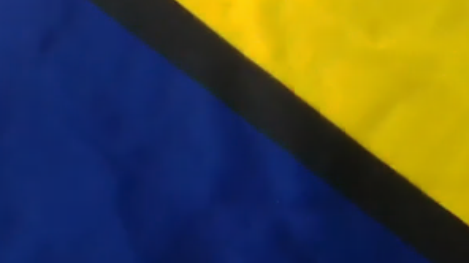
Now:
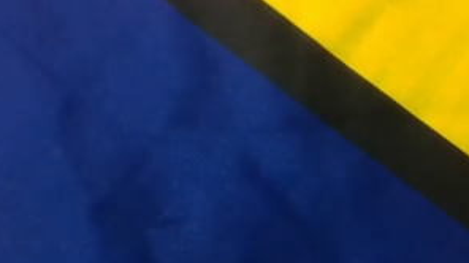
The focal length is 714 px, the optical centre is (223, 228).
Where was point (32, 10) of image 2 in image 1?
[94, 100]
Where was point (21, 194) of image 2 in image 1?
[84, 259]
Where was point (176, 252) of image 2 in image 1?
out of view
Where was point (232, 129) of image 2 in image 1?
[266, 203]
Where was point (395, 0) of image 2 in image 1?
[407, 93]
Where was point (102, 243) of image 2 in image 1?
out of view
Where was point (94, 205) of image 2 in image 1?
out of view
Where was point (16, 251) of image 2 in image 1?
out of view
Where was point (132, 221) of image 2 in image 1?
out of view
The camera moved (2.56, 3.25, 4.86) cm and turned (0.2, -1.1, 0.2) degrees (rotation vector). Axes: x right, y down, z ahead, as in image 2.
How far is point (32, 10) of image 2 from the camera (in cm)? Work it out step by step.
Same point in image 1: (94, 100)
Lens distortion: small
With the camera's turn undone = (94, 100) rotated by (-0.2, 1.1, -0.2) degrees = (108, 103)
Shift in y = 103 − 10 = 93 px
Pixels from centre = 103 − 228 = -125 px
Depth = (focal length × move down − pixels from centre × move ahead) ÷ shift = (714 × 3.25 − (-125) × 4.86) ÷ 93 = (2320.5 − (-607.5)) ÷ 93 = 2928 ÷ 93 = 31.5 cm
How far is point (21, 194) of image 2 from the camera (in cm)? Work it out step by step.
Same point in image 1: (84, 259)
Lens distortion: small
With the camera's turn undone = (84, 259) rotated by (-0.2, 1.1, -0.2) degrees = (98, 262)
Shift in x = 98 − 21 = 77 px
Pixels from centre = 98 − 223 = -125 px
Depth = (focal length × move right − pixels from centre × move ahead) ÷ shift = (714 × 2.56 − (-125) × 4.86) ÷ 77 = (1827.84 − (-607.5)) ÷ 77 = 2435.34 ÷ 77 = 31.6 cm
